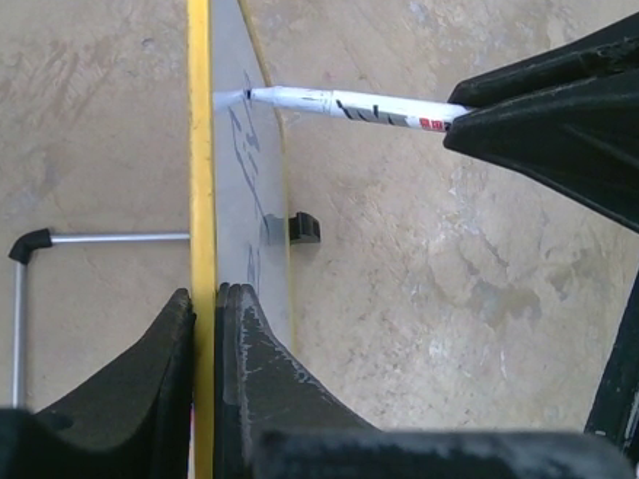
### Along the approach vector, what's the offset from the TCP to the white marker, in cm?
9.2

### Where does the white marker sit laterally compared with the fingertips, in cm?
4.1 right

